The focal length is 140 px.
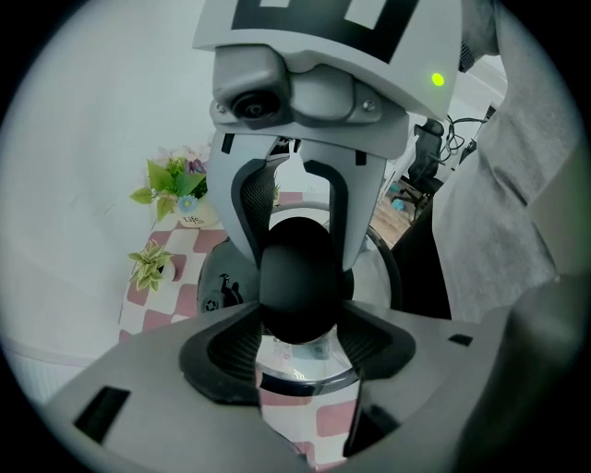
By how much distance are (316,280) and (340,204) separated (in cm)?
6.2

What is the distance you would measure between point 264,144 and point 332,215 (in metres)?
0.07

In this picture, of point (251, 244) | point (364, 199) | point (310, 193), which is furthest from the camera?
point (310, 193)

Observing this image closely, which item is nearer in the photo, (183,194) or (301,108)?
(301,108)

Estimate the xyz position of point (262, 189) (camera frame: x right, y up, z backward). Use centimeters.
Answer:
(-3.0, 4.0, -12.0)

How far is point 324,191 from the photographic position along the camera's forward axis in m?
0.40

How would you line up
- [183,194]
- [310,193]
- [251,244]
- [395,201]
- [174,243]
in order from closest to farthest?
[251,244] → [183,194] → [174,243] → [310,193] → [395,201]

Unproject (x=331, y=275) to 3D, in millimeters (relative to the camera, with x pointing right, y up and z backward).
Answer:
(27, -32, -104)

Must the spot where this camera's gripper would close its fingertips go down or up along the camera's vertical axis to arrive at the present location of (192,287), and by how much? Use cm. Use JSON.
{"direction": "down", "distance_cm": 5.2}

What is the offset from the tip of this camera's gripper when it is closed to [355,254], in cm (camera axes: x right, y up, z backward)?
(4.2, 3.6, -0.2)

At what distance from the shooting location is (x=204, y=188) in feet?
0.82

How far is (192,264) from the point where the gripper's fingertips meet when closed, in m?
0.27

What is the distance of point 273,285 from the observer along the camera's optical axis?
0.355ft

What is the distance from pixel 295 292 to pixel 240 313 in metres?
0.06

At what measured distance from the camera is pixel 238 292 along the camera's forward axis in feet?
0.39

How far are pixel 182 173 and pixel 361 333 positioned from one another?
310 mm

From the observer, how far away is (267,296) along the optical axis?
0.11 m

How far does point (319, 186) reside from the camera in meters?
0.41

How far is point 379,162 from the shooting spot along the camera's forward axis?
0.08 m

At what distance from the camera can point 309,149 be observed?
0.260 feet

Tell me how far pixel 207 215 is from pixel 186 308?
201mm

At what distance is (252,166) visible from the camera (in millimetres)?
89

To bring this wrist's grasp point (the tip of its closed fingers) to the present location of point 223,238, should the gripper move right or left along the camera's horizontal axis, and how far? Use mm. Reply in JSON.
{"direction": "left", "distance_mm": 174}

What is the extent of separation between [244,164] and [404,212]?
1939 millimetres

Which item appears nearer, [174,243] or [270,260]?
[270,260]

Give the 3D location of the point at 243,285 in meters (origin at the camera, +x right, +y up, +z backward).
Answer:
(-0.047, -0.046, -0.116)

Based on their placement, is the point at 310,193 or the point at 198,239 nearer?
the point at 198,239
